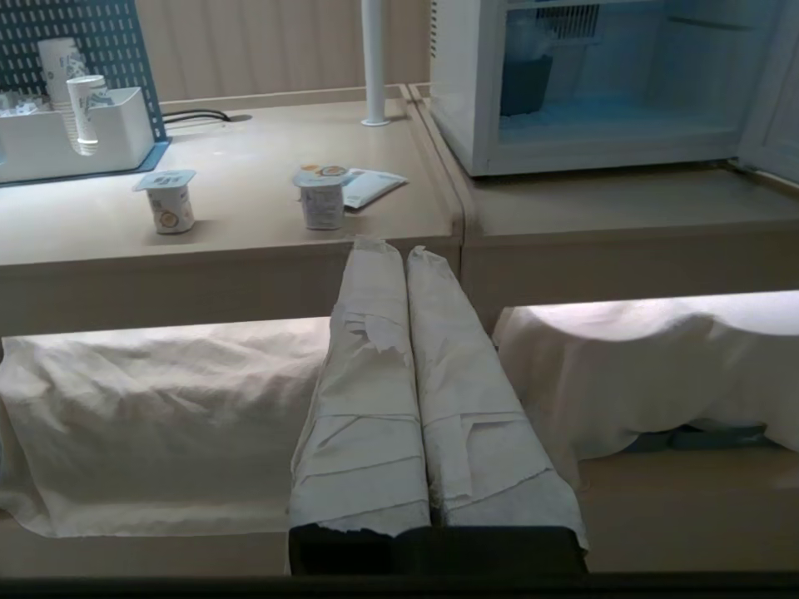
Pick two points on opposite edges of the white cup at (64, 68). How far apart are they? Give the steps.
Real span ≈ 6.2 cm
Edge pixels: (44, 73), (85, 64)
Span in pixels = √((85 − 44)² + (73 − 64)²) = 42 px
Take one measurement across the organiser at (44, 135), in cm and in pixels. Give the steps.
Real span ≈ 9.7 cm
Edge pixels: (40, 112), (52, 177)
Span in pixels = √((52 − 40)² + (177 − 112)²) = 66 px
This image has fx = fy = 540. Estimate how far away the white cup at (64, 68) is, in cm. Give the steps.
Distance from the camera = focal length × real span / span in pixels = 540 × 6.2 / 42 = 79.7 cm
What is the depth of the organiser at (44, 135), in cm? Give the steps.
Distance from the camera = focal length × real span / span in pixels = 540 × 9.7 / 66 = 79.4 cm
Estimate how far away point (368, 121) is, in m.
1.014
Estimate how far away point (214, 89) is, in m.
1.179
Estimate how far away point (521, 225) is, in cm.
61.7
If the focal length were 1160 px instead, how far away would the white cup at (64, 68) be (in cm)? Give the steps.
Distance from the camera = focal length × real span / span in pixels = 1160 × 6.2 / 42 = 171.2 cm
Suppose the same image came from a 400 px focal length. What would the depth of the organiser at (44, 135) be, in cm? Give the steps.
Distance from the camera = focal length × real span / span in pixels = 400 × 9.7 / 66 = 58.8 cm
